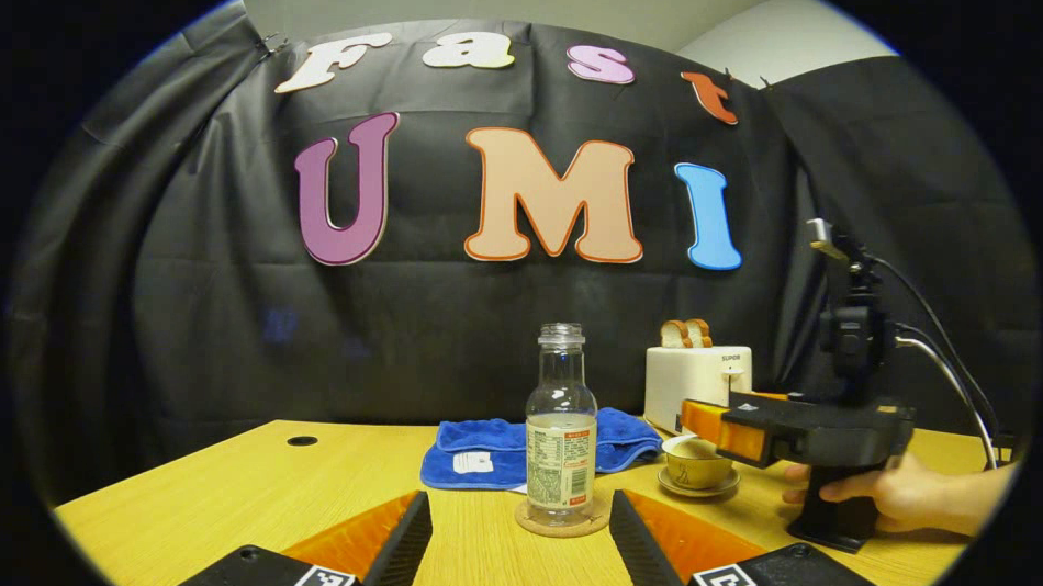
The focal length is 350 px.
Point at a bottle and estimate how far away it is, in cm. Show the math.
Location: (562, 428)
Edge pixels: (526, 425), (596, 423)
Size in the image = √((596 − 526)² + (425 − 423)²) = 70 px
Actual size ≈ 5.7 cm
Distance from the camera = focal length × actual size ÷ size in the image = 350 × 5.7 ÷ 70 = 28.5 cm
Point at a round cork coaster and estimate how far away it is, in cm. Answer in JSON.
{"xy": [596, 521], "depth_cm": 27.7}
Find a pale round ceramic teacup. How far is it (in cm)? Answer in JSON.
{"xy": [699, 469], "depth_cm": 28.7}
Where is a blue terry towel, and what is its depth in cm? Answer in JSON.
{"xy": [474, 458], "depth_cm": 43.6}
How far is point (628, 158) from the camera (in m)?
0.61
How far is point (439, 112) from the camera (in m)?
0.55
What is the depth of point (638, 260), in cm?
63.6
